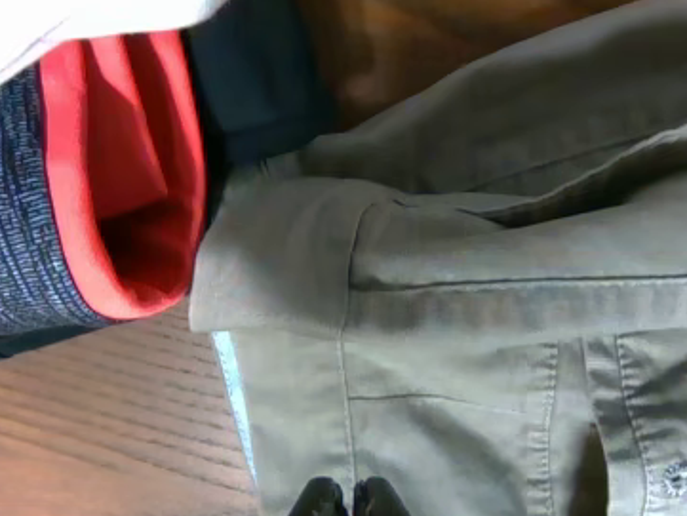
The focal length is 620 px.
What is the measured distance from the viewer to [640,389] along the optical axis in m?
0.214

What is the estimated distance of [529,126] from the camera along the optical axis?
206 mm

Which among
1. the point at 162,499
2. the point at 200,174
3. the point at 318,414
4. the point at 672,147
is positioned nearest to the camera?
the point at 200,174

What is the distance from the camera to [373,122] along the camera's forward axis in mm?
212

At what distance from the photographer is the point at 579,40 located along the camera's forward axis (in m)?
0.202

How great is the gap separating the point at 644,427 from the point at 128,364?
7.59 inches

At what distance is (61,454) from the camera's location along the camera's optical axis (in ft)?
0.814

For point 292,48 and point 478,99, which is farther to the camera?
point 478,99

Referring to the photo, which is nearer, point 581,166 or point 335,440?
point 581,166

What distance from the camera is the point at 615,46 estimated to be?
200 millimetres

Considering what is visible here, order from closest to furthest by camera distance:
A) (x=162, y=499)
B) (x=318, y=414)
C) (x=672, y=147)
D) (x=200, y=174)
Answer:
1. (x=200, y=174)
2. (x=672, y=147)
3. (x=318, y=414)
4. (x=162, y=499)

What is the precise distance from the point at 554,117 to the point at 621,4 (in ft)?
0.136

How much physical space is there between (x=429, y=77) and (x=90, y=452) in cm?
19.5

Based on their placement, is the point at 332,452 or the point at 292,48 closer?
the point at 292,48

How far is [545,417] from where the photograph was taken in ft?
0.719

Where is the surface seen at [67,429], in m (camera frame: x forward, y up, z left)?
(0.246, -0.069, 0.111)

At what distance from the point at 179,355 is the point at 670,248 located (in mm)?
178

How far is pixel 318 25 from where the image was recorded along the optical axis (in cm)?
21.3

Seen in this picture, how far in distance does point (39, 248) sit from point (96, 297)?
14mm

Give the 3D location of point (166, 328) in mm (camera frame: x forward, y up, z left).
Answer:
(235, -27, 67)

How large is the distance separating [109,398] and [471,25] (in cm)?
19.2

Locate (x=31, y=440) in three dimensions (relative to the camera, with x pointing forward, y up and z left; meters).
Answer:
(0.248, -0.075, 0.127)

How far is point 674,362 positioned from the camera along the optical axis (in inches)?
8.37
